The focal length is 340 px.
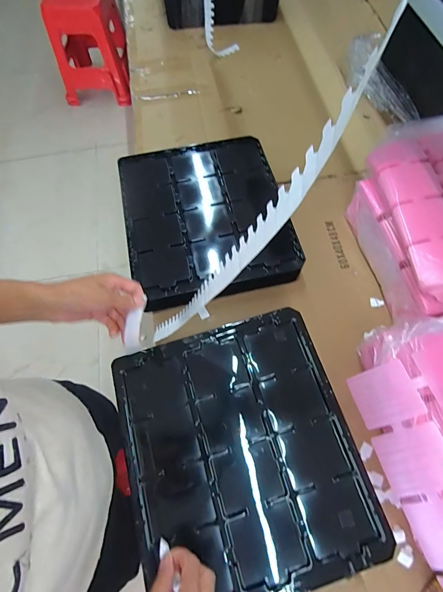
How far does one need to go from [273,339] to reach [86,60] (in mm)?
2405

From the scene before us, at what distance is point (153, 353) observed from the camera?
1.939 feet

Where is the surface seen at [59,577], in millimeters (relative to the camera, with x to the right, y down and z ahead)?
(-164, 281, 367)

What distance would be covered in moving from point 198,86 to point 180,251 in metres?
0.610

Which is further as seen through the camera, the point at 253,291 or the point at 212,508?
the point at 253,291

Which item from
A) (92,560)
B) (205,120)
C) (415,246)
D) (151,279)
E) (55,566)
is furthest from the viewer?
(205,120)

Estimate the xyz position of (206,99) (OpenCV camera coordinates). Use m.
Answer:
(-0.045, -0.590, 0.953)

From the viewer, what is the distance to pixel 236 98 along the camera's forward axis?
3.104 feet

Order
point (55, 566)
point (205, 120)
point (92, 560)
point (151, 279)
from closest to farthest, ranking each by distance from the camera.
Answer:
point (55, 566) → point (92, 560) → point (151, 279) → point (205, 120)

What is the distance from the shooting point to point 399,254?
616 millimetres

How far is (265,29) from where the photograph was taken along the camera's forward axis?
106.6cm

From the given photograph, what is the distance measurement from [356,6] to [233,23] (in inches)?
18.09

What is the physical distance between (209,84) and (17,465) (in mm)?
1042

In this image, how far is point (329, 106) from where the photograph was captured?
0.982 m

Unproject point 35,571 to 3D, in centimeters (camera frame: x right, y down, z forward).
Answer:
(-17.5, 25.5, 34.0)

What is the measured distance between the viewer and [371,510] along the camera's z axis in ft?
1.666

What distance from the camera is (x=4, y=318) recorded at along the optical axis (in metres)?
0.422

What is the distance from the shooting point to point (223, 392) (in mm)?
573

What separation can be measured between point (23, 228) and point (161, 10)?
4.623ft

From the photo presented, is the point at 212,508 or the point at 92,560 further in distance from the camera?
the point at 212,508

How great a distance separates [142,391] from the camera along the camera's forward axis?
568 mm

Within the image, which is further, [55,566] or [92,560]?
[92,560]
